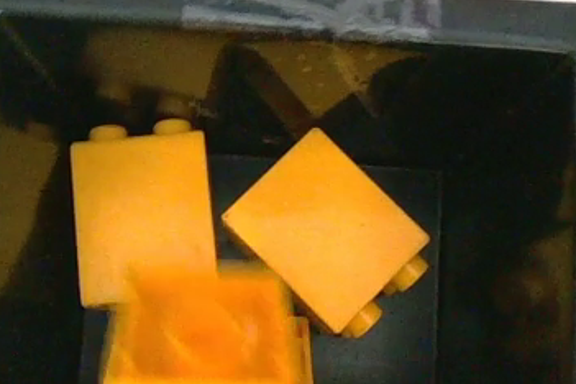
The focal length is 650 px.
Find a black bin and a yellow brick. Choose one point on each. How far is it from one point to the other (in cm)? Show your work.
Black bin: at (491, 118), depth ~ 13.8 cm
Yellow brick: at (140, 187), depth ~ 15.0 cm
Offset across the image ~ 7.9 cm
Depth offset = 15.0 - 13.8 = 1.2 cm
Straight-line distance = sqrt(offset across the image**2 + depth offset**2) = sqrt(7.9**2 + 1.2**2) = 8.0 cm
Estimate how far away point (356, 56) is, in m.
0.117
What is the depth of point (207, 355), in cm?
13.2
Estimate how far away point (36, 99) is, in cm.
12.9
